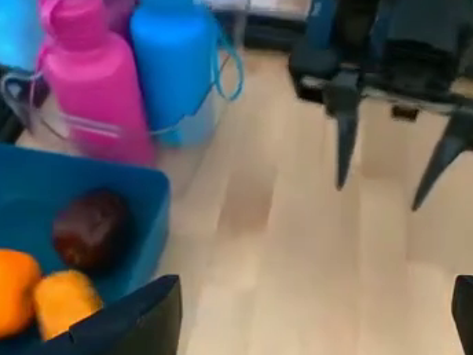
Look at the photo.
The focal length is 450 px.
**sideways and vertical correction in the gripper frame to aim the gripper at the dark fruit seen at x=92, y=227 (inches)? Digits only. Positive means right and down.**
[-6.3, 3.1]

